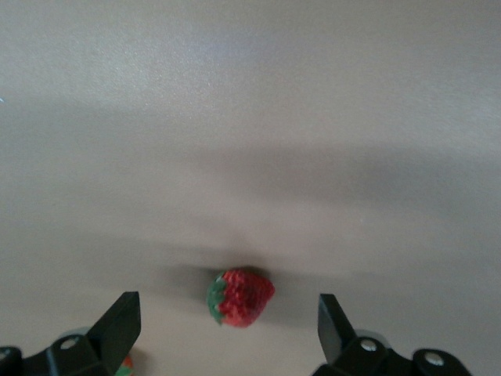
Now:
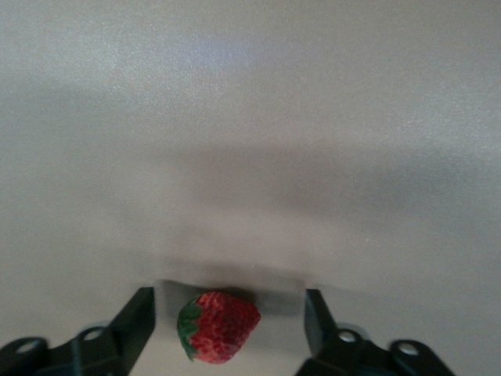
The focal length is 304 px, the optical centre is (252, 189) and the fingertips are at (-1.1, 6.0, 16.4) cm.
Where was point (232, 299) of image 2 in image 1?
[251, 274]
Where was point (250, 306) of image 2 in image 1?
[266, 280]
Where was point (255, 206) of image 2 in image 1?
[266, 196]
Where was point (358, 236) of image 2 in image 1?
[356, 220]
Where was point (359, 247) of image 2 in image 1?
[358, 231]
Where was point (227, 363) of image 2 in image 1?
[249, 327]
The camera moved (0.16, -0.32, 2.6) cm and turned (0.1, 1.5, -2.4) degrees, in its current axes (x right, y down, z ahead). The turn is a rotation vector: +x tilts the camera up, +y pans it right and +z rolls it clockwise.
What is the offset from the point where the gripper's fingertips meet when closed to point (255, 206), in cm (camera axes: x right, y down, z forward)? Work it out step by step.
Match in image 1: (266, 196)
Lens distortion: small
Without the rotation = (266, 196) rotated by (-0.1, -1.5, 2.4) degrees = (258, 197)
Disparity in y = 197 - 206 = -9 px, too small to triangulate
Depth by eye ≈ 14.6 cm
Right of the camera = (x - centre x) × depth / focal length = (255 - 252) × 14.6 / 304 = 0.1 cm
Down from the camera = (y - centre y) × depth / focal length = (206 - 189) × 14.6 / 304 = 0.8 cm
Offset = (right, down, depth) - fingertips = (0.1, 0.8, 14.6) - (-1.1, 6.0, 16.4) = (1.2, -5.2, -1.8) cm
Between the fingers? no
